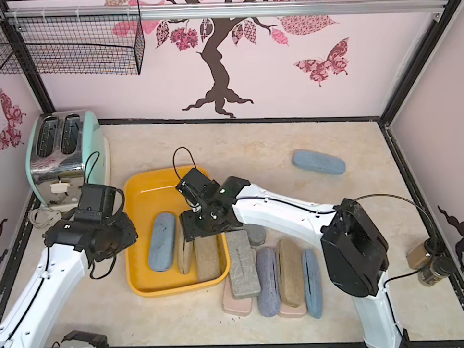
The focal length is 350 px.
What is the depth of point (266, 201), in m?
0.606
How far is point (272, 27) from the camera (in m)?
1.024
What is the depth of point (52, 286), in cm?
48.3
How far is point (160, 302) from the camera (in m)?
0.846
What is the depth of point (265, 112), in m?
1.263
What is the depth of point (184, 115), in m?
1.261
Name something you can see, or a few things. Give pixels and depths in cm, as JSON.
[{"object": "blue glasses case", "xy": [302, 158], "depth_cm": 109.6}, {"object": "grey rectangular glasses case", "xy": [244, 271], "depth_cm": 83.1}, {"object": "lavender glasses case", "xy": [268, 273], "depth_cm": 83.3}, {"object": "blue glasses case", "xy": [315, 302], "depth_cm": 79.3}, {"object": "black wire basket", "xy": [23, 42], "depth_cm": 101.7}, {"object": "brown spice jar", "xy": [422, 254], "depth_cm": 84.7}]
